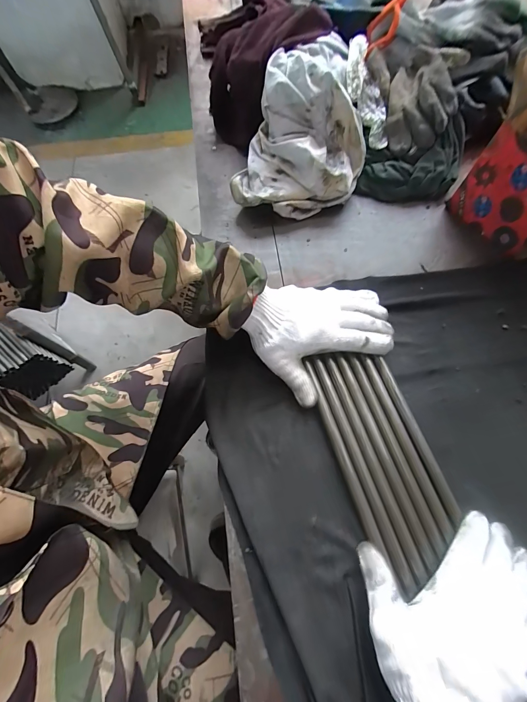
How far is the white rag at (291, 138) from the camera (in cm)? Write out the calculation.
Edge pixels: (339, 35), (281, 216)
Actual span ≈ 28.3 cm
Span in the image = √((339 - 281)² + (216 - 35)²) = 190 px
Focal length ≈ 300 px
Depth = focal length × actual span / span in the image = 300 × 28.3 / 190 = 44.7 cm
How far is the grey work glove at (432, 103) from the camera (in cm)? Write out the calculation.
Edge pixels: (434, 48), (410, 161)
Actual span ≈ 17.5 cm
Span in the image = √((434 - 410)² + (161 - 48)²) = 116 px
Depth = focal length × actual span / span in the image = 300 × 17.5 / 116 = 45.3 cm
